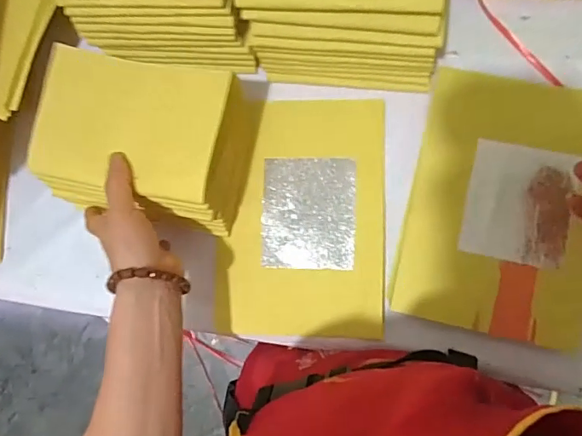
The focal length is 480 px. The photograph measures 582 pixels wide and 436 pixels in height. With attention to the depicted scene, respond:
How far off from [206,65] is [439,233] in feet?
0.91

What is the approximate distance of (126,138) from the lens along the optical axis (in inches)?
16.96

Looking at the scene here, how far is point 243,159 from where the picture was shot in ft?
1.50

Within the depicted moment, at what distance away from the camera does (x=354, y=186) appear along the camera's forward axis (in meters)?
0.46

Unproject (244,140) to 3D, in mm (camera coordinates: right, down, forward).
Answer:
(-44, -73, 452)

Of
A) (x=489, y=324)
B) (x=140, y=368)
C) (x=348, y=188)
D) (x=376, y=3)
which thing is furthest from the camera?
(x=348, y=188)

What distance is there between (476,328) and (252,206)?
0.761ft

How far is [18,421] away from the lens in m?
1.46

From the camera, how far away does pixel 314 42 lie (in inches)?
16.60

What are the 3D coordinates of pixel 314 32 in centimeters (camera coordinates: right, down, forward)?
(2.0, -15.9, 40.9)

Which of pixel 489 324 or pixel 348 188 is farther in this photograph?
pixel 348 188

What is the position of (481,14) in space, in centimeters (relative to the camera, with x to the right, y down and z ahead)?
(18.3, -19.6, 45.9)

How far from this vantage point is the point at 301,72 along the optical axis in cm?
47.1

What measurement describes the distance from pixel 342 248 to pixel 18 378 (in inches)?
56.27

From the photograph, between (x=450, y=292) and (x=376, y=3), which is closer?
(x=376, y=3)

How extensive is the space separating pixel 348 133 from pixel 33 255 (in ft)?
1.18

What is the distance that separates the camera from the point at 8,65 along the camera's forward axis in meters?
0.45

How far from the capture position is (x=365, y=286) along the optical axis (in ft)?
1.44

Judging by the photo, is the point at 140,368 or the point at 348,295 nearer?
the point at 140,368

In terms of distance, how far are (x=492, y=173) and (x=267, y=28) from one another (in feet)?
0.77

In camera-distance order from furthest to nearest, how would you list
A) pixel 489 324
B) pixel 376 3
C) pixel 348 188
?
pixel 348 188 → pixel 489 324 → pixel 376 3

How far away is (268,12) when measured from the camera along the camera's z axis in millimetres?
393

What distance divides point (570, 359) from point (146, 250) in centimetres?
36.9
